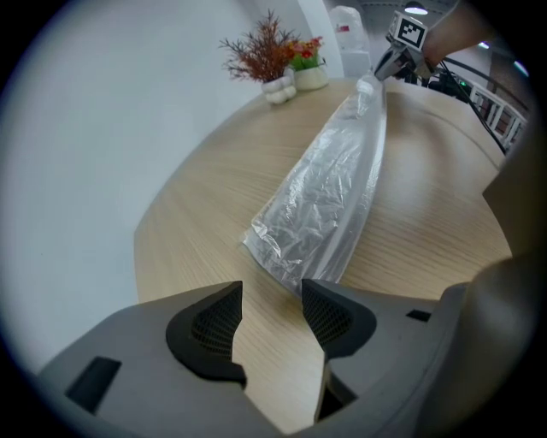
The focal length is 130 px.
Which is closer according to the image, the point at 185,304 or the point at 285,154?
the point at 185,304

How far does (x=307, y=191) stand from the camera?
14.2cm

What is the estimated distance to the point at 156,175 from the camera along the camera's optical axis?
42.8 cm

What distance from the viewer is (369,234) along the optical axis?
0.096 m

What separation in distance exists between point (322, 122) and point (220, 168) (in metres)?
0.232

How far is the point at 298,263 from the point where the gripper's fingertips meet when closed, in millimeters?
20

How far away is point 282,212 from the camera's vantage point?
143 mm

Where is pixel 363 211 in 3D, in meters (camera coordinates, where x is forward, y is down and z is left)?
(0.107, -0.005, -0.087)

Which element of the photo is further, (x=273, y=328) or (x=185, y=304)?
(x=273, y=328)

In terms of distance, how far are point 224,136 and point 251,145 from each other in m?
0.209

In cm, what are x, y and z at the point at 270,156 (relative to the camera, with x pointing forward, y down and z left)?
(21.0, -10.4, 0.1)

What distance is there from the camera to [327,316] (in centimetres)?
6.0

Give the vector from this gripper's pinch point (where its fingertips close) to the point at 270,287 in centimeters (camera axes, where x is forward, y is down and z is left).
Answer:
(0.1, 1.3, 0.9)

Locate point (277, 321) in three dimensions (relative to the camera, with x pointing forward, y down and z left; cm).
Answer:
(9.4, 9.0, -0.5)

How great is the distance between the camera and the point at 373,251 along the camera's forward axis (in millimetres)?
89

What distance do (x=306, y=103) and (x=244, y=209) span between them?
0.355 metres

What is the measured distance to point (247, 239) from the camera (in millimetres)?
147

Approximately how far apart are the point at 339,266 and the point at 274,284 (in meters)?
0.059

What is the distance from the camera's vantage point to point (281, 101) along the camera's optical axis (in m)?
0.339

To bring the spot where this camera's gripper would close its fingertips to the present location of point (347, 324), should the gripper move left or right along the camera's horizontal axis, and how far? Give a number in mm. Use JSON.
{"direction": "right", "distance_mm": 27}

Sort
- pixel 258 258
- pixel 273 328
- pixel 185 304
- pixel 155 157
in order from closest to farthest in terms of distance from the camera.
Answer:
pixel 185 304 → pixel 273 328 → pixel 258 258 → pixel 155 157

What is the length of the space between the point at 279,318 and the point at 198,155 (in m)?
0.520

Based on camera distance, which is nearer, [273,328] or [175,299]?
[175,299]

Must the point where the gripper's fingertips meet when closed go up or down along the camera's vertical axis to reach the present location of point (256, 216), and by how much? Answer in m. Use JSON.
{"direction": "up", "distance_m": 0.053}

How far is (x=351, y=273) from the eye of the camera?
0.295 feet

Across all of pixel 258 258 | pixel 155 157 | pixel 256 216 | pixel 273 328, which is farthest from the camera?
pixel 155 157
